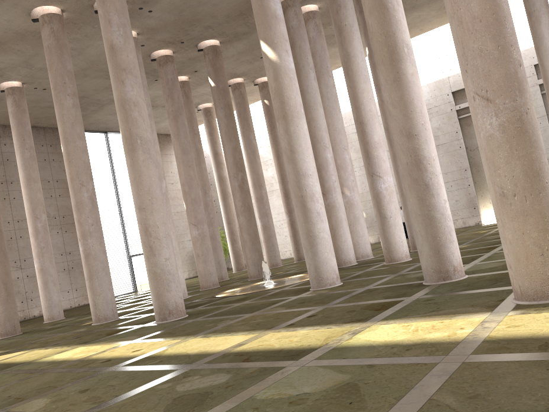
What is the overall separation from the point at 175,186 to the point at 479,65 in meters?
32.0

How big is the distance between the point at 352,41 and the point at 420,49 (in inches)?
554

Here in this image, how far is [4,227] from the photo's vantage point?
89.0 feet

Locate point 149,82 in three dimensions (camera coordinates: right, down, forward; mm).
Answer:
(-6300, -6239, 26296)

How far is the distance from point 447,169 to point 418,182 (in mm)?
19682

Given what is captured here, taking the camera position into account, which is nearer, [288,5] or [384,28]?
[384,28]

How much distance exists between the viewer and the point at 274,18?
1397cm

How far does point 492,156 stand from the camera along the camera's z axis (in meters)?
7.10

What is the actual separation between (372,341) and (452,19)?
4565 millimetres

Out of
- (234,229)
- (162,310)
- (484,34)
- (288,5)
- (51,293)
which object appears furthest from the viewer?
(234,229)

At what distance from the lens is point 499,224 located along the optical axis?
724 centimetres

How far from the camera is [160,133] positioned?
37308mm

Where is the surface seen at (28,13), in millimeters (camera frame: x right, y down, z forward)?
(-8182, -6413, 17287)

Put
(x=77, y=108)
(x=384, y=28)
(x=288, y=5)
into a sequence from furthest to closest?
1. (x=288, y=5)
2. (x=77, y=108)
3. (x=384, y=28)

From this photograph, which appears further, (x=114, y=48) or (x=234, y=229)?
(x=234, y=229)

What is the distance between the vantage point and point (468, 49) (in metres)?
7.17

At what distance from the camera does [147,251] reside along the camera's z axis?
13.5 m

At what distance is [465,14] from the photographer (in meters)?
7.14

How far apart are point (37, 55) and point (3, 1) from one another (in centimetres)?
438

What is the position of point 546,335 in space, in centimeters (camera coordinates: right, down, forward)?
(276, 131, 534)

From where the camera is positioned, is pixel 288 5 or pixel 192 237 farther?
pixel 192 237

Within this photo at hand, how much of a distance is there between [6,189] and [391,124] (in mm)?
23652

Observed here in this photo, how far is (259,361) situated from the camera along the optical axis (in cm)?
681
